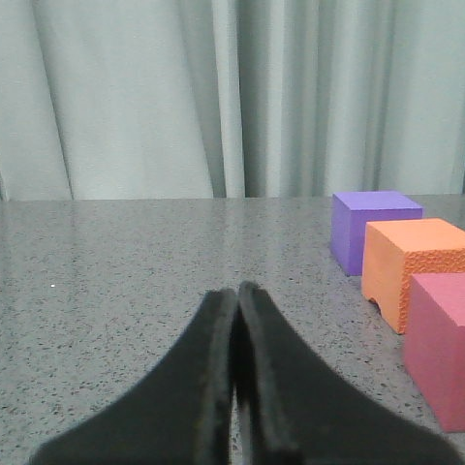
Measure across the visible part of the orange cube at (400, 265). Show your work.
Real span ≈ 8.3 cm
Opposite edges: (363, 294), (454, 225)
Span in pixels = √((454 − 363)² + (294 − 225)²) = 114 px
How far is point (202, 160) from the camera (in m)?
0.662
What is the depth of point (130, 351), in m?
0.305
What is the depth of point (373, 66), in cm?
64.7
